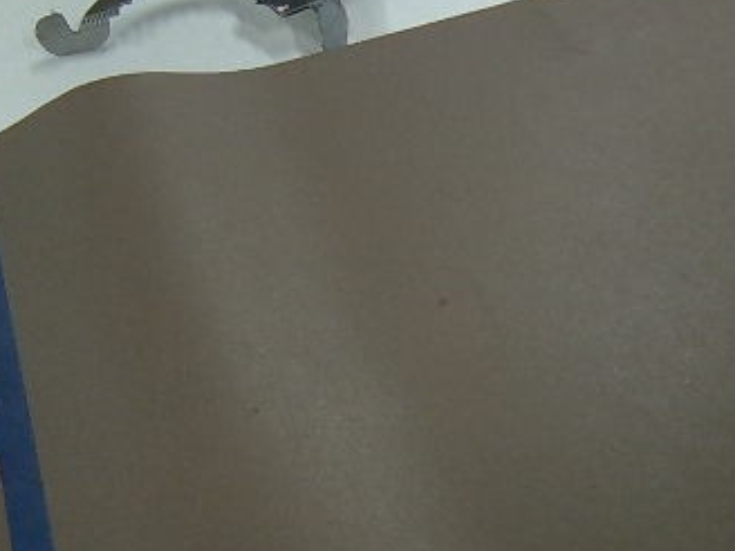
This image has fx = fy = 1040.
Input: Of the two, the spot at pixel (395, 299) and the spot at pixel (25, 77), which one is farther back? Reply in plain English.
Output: My answer is the spot at pixel (25, 77).
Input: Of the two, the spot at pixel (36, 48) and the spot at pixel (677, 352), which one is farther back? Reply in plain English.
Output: My answer is the spot at pixel (36, 48).
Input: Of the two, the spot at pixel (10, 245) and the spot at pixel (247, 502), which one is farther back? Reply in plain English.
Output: My answer is the spot at pixel (10, 245).
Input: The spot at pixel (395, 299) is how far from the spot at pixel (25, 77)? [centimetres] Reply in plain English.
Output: The distance is about 31.2 cm.
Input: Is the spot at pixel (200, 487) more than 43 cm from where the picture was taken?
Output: No
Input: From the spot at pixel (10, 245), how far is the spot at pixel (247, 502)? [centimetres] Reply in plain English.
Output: My estimate is 11.8 cm.
